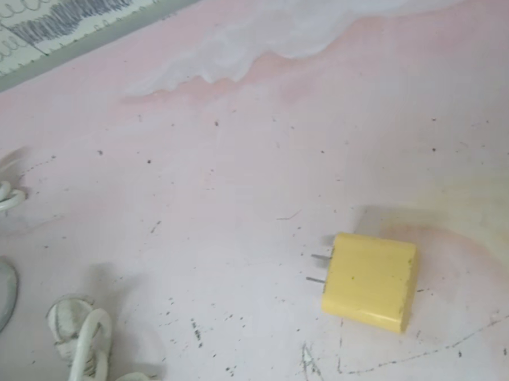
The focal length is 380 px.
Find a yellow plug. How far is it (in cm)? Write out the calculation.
Location: (374, 266)
Endpoints: (328, 272), (414, 289)
Span in pixels = sqrt((414 - 328)^2 + (289 - 272)^2) = 88 px
Physical span ≈ 4.3 cm
Distance = focal length * physical span / span in pixels = 380 * 4.3 / 88 = 18.6 cm
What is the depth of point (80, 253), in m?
0.322
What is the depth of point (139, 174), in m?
0.309
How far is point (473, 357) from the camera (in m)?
0.190
